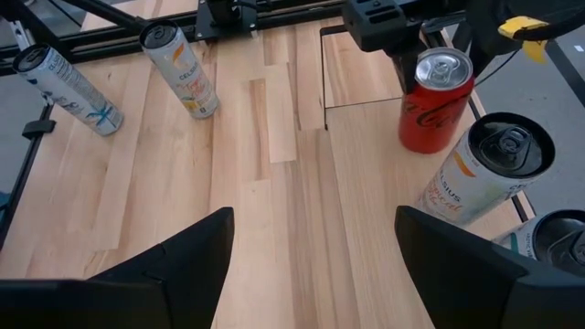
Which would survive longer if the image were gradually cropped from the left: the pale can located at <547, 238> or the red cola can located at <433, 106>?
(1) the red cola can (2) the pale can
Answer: 2
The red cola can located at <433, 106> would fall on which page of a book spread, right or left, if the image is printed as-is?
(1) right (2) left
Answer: 1
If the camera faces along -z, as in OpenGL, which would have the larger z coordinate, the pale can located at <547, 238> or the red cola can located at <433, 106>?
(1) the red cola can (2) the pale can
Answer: 2
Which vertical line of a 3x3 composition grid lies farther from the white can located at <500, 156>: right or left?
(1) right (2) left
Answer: 2
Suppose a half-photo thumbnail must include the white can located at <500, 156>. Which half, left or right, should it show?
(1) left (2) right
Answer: 2
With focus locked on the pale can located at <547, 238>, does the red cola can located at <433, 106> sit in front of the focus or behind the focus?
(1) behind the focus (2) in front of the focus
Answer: 1
